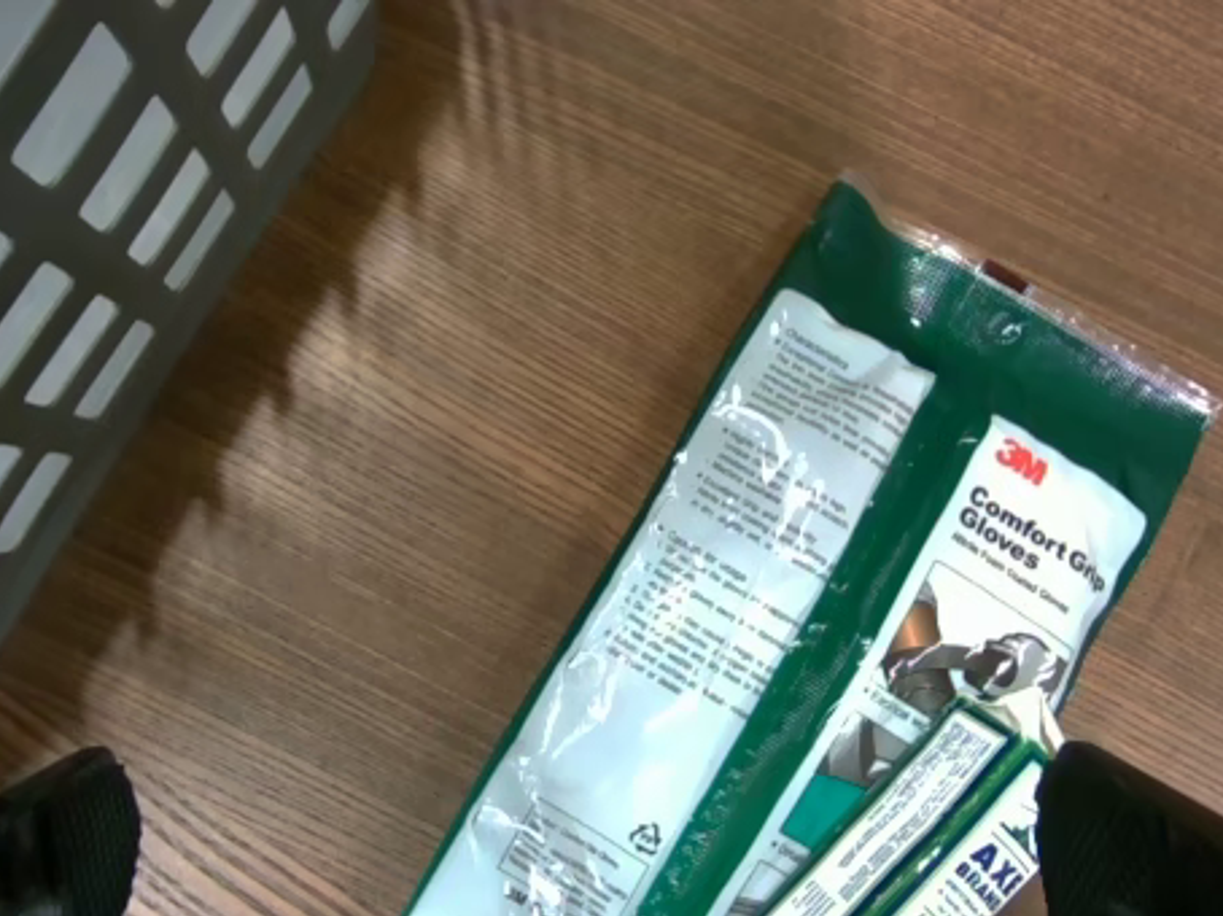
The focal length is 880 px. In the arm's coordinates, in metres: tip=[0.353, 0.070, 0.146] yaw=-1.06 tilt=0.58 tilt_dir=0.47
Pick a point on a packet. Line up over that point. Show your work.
Packet: pixel (658, 755)
Going straight down, the gripper lands at: (573, 676)
Offset right in the picture ≈ 0.022 m
Offset up in the picture ≈ -0.019 m
Picture right, in the arm's axes = (cos(yaw), sin(yaw)) = (cos(-1.06), sin(-1.06)) = (0.489, -0.872)
Picture up, in the arm's axes = (-sin(yaw), cos(yaw)) = (0.872, 0.489)
Move = offset right · picture right + offset up · picture up = 0.022 · (0.489, -0.872) + (-0.019) · (0.872, 0.489) = (-0.006, -0.028) m
Target = tip + move = (0.353, 0.070) + (-0.006, -0.028) = (0.347, 0.042) m
Length of the move = √((-0.006)² + (-0.028)²) = 0.029 m
Lined up before moving (within 0.02 m)? 0.029 ≥ 0.02, so no
